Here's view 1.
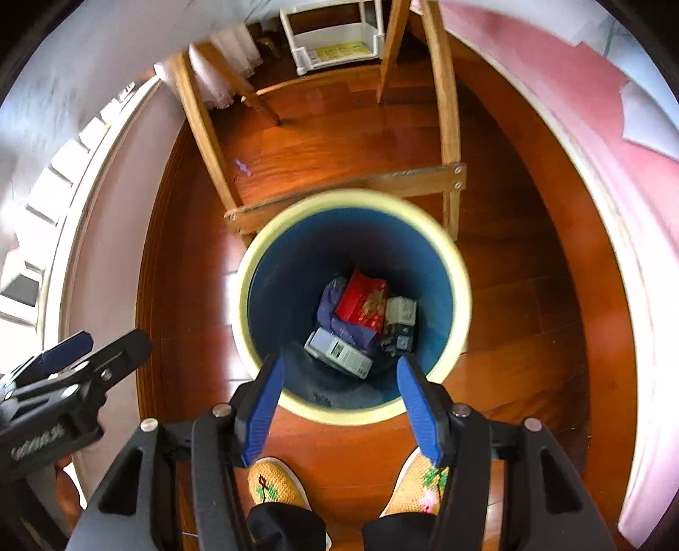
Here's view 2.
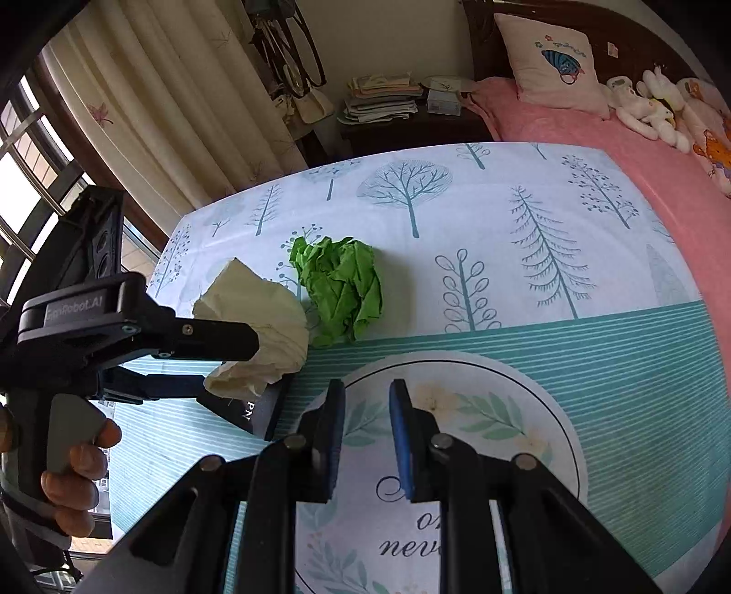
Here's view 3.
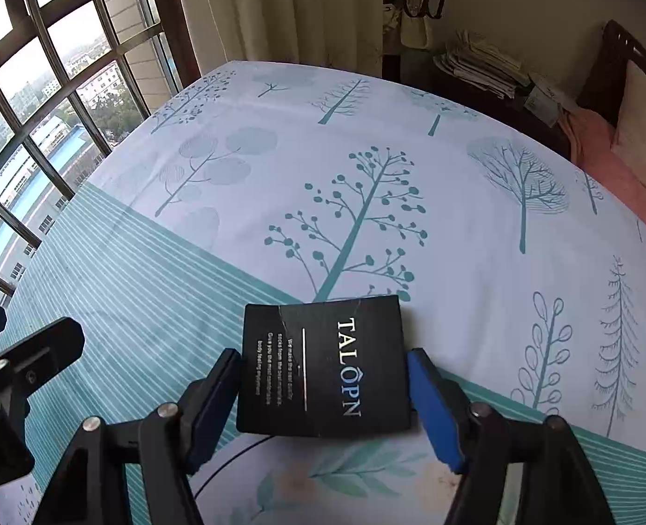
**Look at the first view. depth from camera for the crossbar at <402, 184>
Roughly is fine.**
around 38 centimeters

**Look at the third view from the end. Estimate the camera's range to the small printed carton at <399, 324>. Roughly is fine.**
around 39 centimeters

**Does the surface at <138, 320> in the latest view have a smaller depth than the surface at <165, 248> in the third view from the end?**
yes

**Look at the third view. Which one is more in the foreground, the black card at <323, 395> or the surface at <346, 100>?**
the black card at <323, 395>

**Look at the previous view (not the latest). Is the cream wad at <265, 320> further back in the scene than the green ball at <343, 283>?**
no

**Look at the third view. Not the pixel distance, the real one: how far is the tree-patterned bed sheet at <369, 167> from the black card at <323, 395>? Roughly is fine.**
around 14 centimeters

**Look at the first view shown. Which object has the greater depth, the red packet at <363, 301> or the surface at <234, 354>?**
the surface at <234, 354>

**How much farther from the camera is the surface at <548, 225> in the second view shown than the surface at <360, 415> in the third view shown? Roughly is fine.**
10 centimeters

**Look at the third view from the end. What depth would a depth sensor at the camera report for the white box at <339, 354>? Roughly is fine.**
around 41 centimeters

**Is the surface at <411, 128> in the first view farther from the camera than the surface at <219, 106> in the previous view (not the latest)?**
yes

